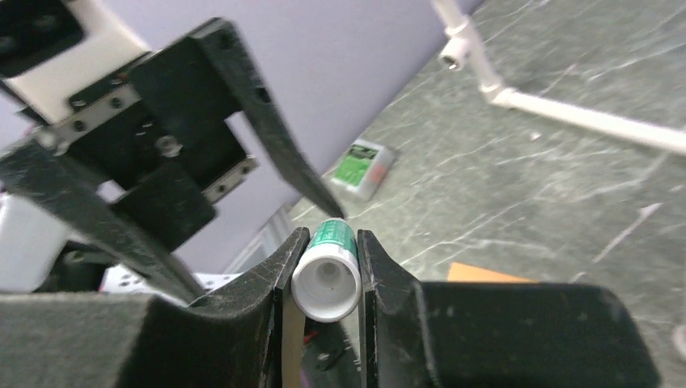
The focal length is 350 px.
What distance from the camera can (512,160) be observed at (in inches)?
21.17

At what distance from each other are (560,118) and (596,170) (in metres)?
0.10

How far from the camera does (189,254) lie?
0.82 metres

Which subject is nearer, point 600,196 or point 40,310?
point 40,310

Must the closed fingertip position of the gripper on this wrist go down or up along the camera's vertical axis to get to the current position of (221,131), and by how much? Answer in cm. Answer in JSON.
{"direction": "up", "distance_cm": 5.7}

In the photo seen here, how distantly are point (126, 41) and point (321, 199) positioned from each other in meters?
0.13

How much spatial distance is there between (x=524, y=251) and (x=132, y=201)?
456 millimetres

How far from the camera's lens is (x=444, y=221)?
1.850 ft

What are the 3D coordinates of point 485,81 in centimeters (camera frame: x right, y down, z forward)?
(21.7, -17.7, 55.7)

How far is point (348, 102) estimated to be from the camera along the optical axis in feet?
2.52

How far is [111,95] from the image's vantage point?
0.17 m

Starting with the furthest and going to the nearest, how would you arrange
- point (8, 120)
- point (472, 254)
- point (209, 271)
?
1. point (209, 271)
2. point (8, 120)
3. point (472, 254)

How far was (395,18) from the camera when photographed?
0.71 m

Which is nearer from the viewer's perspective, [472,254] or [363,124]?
[472,254]

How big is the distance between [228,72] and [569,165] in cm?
47.4

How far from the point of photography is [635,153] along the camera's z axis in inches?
17.25

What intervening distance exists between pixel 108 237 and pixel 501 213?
48.3 cm

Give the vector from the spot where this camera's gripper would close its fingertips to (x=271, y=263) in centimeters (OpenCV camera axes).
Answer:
(-1.7, 0.2, -4.7)

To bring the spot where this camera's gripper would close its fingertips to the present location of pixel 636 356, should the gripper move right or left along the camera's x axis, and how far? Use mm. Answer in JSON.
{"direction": "right", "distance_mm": 30}

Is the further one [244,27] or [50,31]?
[244,27]

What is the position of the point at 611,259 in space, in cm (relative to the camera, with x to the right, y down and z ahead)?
(30.6, 7.8, 40.5)

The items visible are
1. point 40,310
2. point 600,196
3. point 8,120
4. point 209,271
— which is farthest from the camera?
point 209,271

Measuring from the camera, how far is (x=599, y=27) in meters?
0.55

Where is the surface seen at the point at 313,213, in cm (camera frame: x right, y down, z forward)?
(-7.9, 4.7, 77.6)

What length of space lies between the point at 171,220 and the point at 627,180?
0.50m

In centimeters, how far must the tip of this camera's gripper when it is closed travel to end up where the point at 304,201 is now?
67.3

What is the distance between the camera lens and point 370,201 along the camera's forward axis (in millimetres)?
683
